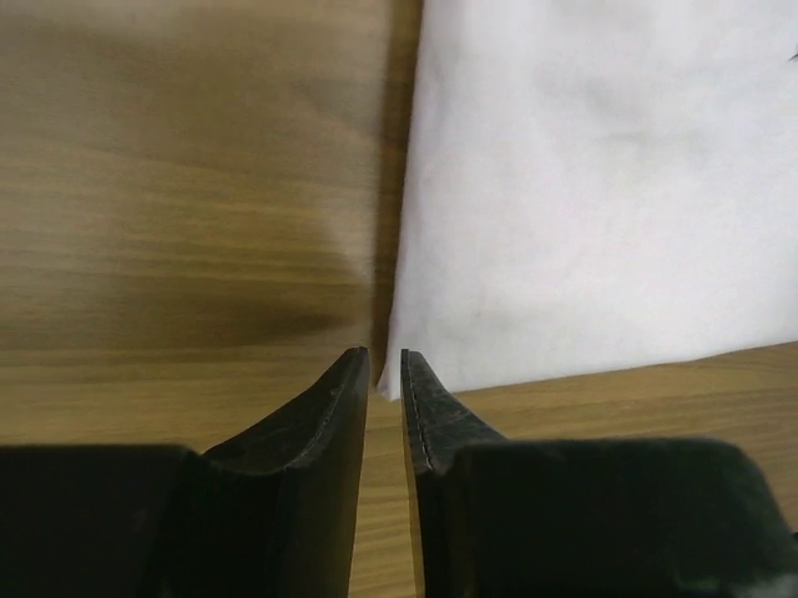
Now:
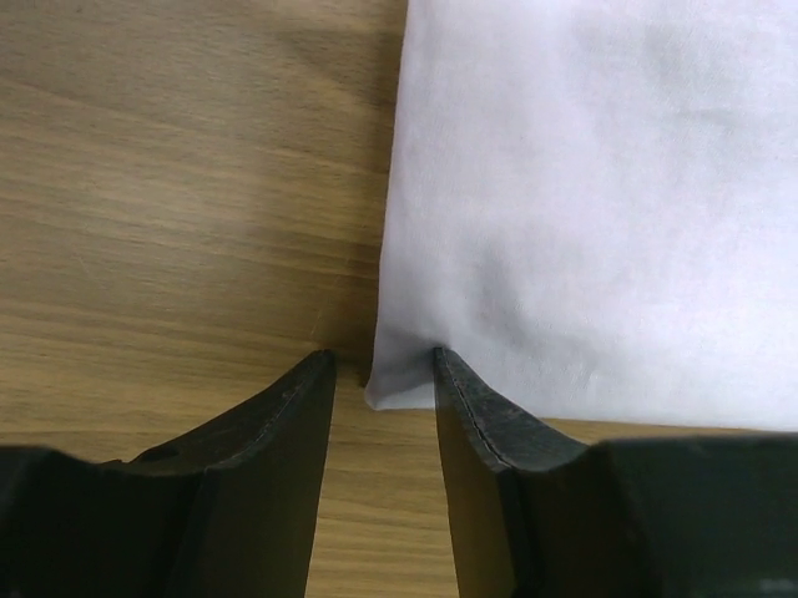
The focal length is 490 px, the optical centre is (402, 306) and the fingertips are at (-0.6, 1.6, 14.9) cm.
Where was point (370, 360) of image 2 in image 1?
[384, 358]
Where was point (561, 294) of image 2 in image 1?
[534, 279]
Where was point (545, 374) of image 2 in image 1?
[526, 346]
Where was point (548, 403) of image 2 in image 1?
[529, 368]
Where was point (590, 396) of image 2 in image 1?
[557, 358]
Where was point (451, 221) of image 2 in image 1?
[456, 234]
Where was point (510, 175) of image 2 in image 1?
[498, 192]
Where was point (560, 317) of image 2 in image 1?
[534, 297]
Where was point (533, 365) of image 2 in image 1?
[516, 340]
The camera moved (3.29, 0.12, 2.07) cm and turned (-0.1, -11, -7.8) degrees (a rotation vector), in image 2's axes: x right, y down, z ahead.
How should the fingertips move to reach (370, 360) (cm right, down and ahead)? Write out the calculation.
Match in image 1: (384, 358)
Lens distortion: small
With the camera's turn undone = (384, 358) rotated by (0.1, 11, 7.8) degrees = (471, 361)
Shift in x = 471 - 370 = 101 px
Pixels from centre = 471 - 402 = 69 px
Depth = (focal length * move right - pixels from centre * move ahead) / shift = (490 * 3.29 - 69 * 2.07) / 101 = (1612.1 - 142.83) / 101 = 1469.27 / 101 = 14.5 cm
Right of the camera = (x - centre x) * depth / focal length = (370 - 402) * 14.5 / 490 = -0.9 cm
Down from the camera = (y - centre y) * depth / focal length = (360 - 306) * 14.5 / 490 = 1.6 cm
Offset = (right, down, depth) - fingertips = (-0.9, 1.6, 14.5) - (-0.6, 1.6, 14.9) = (-0.3, 0.0, -0.4) cm
If I closed now, would that point be between the fingertips? yes
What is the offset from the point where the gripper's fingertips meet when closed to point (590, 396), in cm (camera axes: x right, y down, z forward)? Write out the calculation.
Match in image 1: (557, 358)
Lens distortion: small
With the camera's turn undone = (557, 358) rotated by (0.1, 11, 7.8) degrees = (659, 390)
Shift in x = 659 - 590 = 69 px
Pixels from centre = 659 - 402 = 257 px
Depth = (focal length * move right - pixels from centre * move ahead) / shift = (490 * 3.29 - 257 * 2.07) / 69 = (1612.1 - 531.99) / 69 = 1080.11 / 69 = 15.7 cm
Right of the camera = (x - centre x) * depth / focal length = (590 - 402) * 15.7 / 490 = 6.0 cm
Down from the camera = (y - centre y) * depth / focal length = (396 - 306) * 15.7 / 490 = 2.9 cm
Offset = (right, down, depth) - fingertips = (6.0, 2.9, 15.7) - (-0.6, 1.6, 14.9) = (6.6, 1.3, 0.8) cm
If I closed now, would that point be between the fingertips? no
